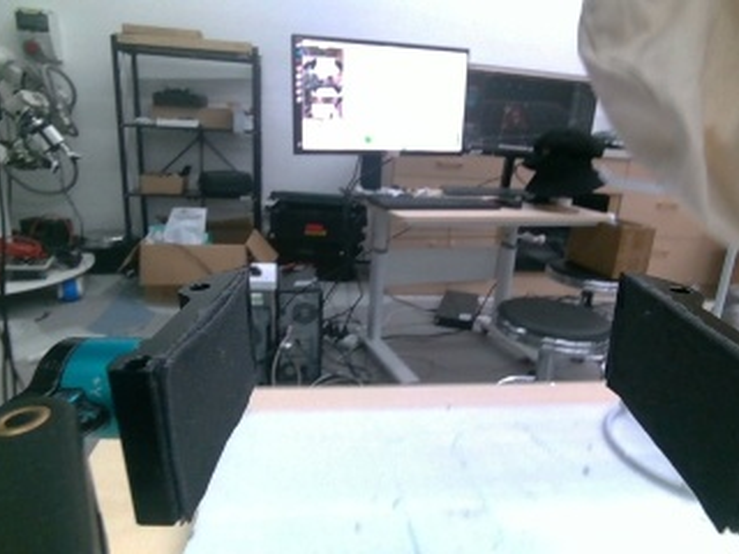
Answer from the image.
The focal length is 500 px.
Question: How far is the surface at (105, 75) from me, looking through this camera? (Unit: feet) Just the number.
Answer: 9.2

Question: please estimate depth for the surface at (421, 377)
(Unit: feet) Just the number.
Answer: 6.1

Question: What is the distance between the camera and the surface at (208, 54)? (Unit: feet) Just the number.
Answer: 8.8

Question: What depth does the camera see the surface at (98, 70) at? (Unit: feet) Just the number.
Answer: 9.2

